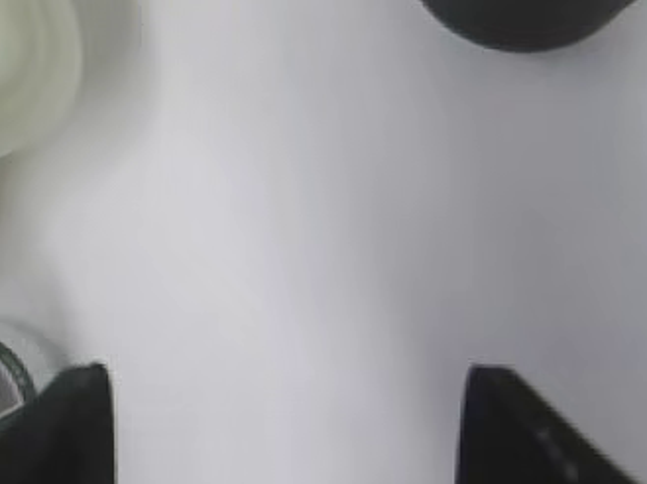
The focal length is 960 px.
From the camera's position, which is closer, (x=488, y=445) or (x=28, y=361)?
(x=488, y=445)

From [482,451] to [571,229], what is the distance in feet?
0.725

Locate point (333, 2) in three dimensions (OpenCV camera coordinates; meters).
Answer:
(0.003, -0.080, 0.321)

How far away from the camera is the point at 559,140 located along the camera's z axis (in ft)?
1.045

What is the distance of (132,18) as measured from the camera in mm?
325

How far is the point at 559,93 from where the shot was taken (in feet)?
1.042

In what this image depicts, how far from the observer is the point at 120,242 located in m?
0.329

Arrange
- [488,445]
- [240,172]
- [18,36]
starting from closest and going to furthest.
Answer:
[488,445]
[18,36]
[240,172]

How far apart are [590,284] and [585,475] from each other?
0.234 m

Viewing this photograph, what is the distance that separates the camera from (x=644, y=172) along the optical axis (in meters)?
0.317

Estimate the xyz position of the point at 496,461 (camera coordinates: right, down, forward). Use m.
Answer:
(0.018, 0.023, 0.105)

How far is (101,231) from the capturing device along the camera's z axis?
329mm

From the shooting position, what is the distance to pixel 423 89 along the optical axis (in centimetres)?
32.0

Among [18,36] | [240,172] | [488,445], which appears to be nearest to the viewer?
[488,445]

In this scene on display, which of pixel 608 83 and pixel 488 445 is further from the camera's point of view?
pixel 608 83

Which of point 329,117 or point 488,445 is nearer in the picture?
point 488,445

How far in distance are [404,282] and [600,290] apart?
0.062 metres

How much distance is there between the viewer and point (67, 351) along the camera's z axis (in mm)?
332

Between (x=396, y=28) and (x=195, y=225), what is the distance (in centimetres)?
9.4

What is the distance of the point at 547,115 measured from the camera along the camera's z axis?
0.318 metres

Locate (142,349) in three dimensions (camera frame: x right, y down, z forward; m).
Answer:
(-0.062, 0.037, 0.330)

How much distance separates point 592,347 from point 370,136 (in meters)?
0.098

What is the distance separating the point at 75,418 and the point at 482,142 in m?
0.237
